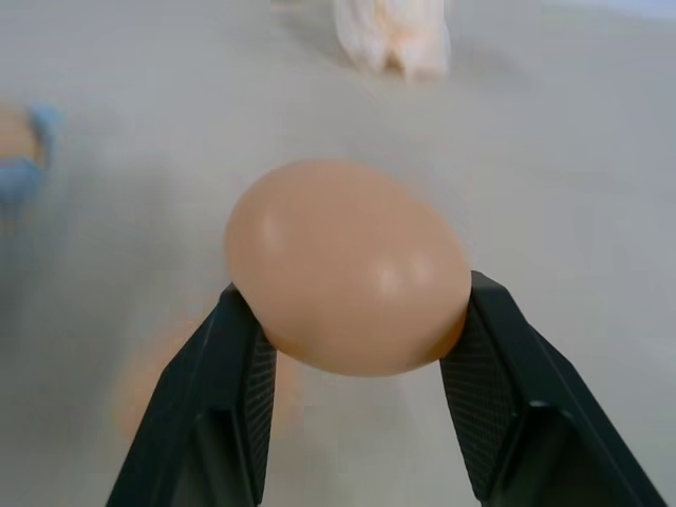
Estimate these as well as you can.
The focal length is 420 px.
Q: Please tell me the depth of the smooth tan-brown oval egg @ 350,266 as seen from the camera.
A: Roughly 67 mm from the viewpoint.
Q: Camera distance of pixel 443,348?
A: Close to 74 mm.
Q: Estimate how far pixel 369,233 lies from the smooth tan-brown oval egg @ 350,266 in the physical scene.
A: Best guess: 7 mm.
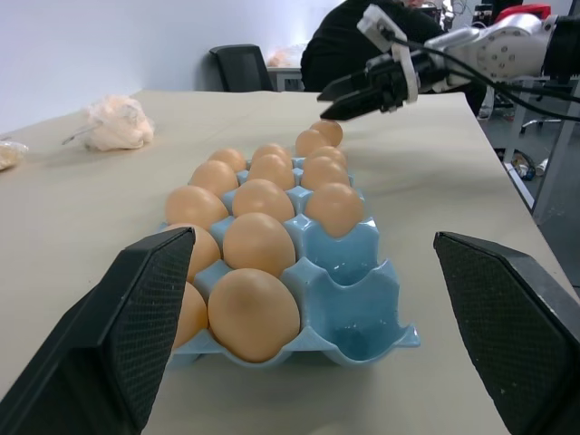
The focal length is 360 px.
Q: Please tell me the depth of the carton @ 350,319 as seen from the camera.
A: Roughly 159 mm from the viewpoint.
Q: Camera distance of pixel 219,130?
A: Close to 527 mm.
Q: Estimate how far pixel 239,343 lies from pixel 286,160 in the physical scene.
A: Best guess: 163 mm.
